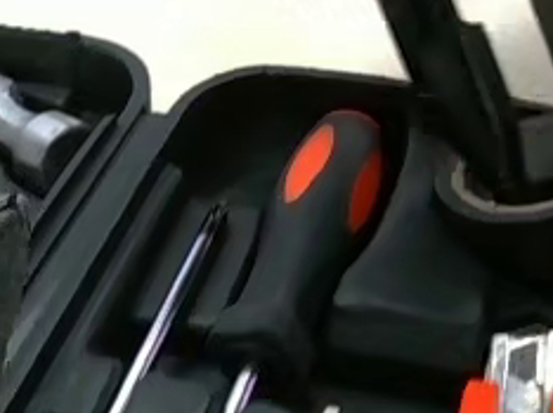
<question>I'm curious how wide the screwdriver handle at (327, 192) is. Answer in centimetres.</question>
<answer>2.4</answer>
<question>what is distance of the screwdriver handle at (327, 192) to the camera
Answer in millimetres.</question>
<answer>232</answer>
